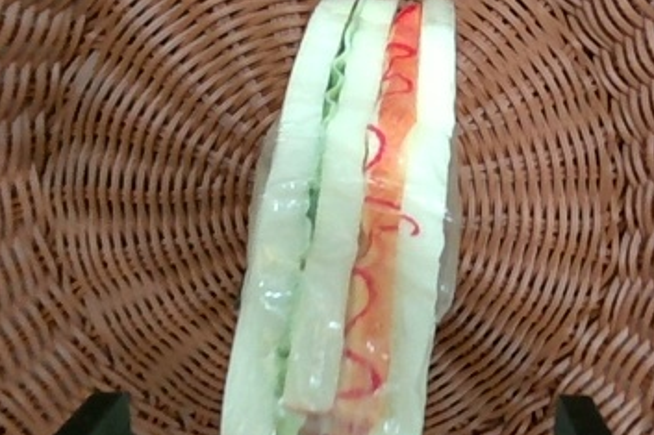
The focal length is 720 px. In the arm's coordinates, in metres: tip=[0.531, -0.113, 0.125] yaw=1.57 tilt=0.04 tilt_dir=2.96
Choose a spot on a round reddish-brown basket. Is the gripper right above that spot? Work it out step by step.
Round reddish-brown basket: at (106, 8)
Where the gripper would land: (348, 404)
Gap right in the picture ~ -0.092 m
Gap up in the picture ~ 0.101 m
Picture right, in the arm's axes = (cos(yaw), sin(yaw)) = (cos(1.57), sin(1.57)) = (0.001, 1.000)
Picture up, in the arm's axes = (-sin(yaw), cos(yaw)) = (-1.000, 0.001)
Move = gap right * picture right + gap up * picture up = -0.092 * (0.001, 1.000) + 0.101 * (-1.000, 0.001) = (-0.101, -0.092) m
New position = tip + move = (0.531, -0.113) + (-0.101, -0.092) = (0.430, -0.205) m
Length of the move = sqrt((-0.101)**2 + (-0.092)**2) = 0.137 m
Lined up (within 0.02 m)? 0.137 >= 0.02, so no
